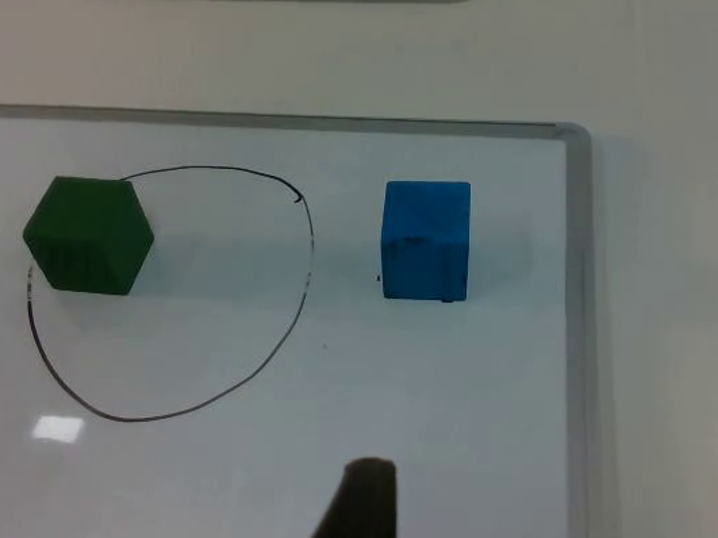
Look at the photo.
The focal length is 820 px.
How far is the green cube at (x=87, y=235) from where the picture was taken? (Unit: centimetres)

45.8 cm or so.

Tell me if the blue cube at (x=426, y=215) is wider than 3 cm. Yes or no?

Yes.

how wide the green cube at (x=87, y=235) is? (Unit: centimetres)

Maybe 7.3 cm.

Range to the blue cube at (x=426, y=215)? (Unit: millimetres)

Close to 448 mm.

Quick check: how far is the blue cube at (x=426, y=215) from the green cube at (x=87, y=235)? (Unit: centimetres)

Roughly 18.8 cm.

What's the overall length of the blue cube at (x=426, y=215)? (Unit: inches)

It's 2.6 in long.

